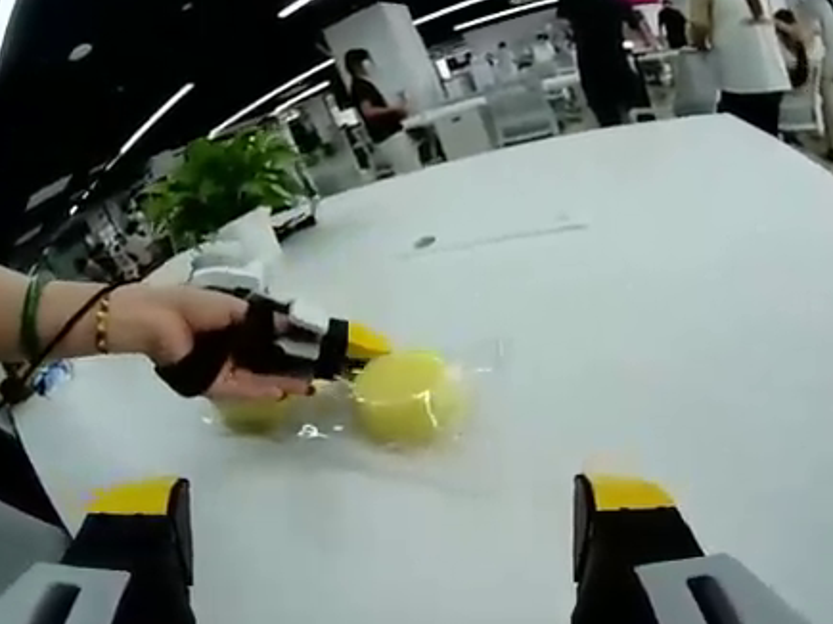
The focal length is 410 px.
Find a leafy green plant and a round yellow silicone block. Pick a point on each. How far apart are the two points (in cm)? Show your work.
Leafy green plant: at (232, 177), depth ≈ 76.4 cm
Round yellow silicone block: at (406, 393), depth ≈ 27.1 cm
Offset across the image ≈ 45.8 cm
Depth offset = 76.4 - 27.1 = 49.3 cm
Straight-line distance = √(offset across the image² + depth offset²) = √(45.8² + 49.3²) = 67.3 cm
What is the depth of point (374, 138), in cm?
292.1
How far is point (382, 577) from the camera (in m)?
0.194
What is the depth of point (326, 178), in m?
4.899
